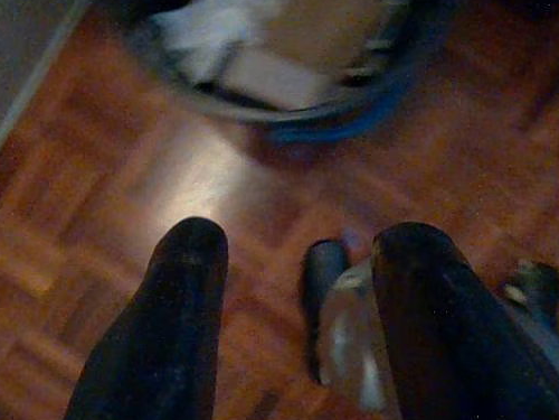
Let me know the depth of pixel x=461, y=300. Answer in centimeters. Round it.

Pixel x=461, y=300 sits about 7 centimeters away.

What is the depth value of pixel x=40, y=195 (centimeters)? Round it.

62 centimeters from the camera.

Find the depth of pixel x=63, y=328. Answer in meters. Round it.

Looks like 0.63 meters.

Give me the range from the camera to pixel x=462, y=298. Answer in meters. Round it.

Roughly 0.07 meters.

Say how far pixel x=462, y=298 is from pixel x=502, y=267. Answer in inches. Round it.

25 inches or so.

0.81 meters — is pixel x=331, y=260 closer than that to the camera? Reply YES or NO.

YES

